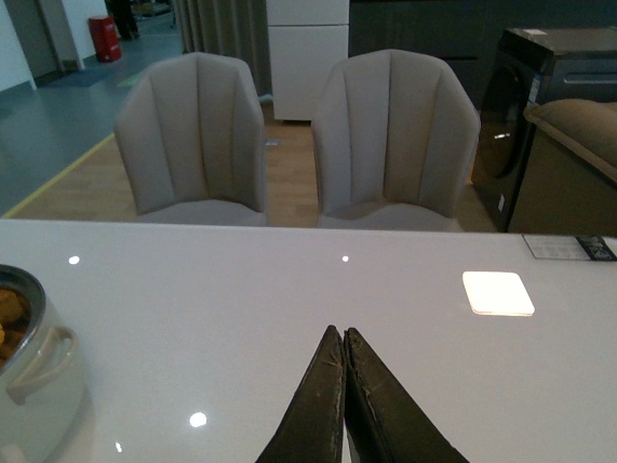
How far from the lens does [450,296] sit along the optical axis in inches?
25.38

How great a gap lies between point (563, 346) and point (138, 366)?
54.8 centimetres

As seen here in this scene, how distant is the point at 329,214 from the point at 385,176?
197 millimetres

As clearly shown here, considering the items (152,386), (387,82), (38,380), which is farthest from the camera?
(387,82)

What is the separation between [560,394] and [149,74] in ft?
3.713

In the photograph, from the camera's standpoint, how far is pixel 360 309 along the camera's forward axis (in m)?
0.625

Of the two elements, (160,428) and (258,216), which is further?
(258,216)

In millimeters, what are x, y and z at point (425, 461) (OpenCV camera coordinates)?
(17, 34, 62)

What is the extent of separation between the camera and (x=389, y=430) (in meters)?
0.068

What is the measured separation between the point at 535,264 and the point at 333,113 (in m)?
0.644

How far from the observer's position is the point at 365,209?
4.228 ft

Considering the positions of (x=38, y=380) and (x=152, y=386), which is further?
(x=152, y=386)

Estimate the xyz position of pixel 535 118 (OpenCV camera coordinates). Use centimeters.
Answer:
(81.4, -40.5, 155.0)

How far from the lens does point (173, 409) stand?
1.556 ft

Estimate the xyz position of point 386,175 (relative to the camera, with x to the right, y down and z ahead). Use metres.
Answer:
(0.226, -0.162, 1.261)

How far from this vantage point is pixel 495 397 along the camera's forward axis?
490 mm

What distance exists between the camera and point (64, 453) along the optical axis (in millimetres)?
426

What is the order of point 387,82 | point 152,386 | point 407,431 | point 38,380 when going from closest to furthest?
1. point 407,431
2. point 38,380
3. point 152,386
4. point 387,82

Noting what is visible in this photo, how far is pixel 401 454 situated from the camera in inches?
2.48

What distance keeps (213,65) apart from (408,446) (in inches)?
46.85

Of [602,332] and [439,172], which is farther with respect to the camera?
[439,172]

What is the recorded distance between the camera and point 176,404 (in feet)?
1.581

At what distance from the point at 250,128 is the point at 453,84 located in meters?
0.534
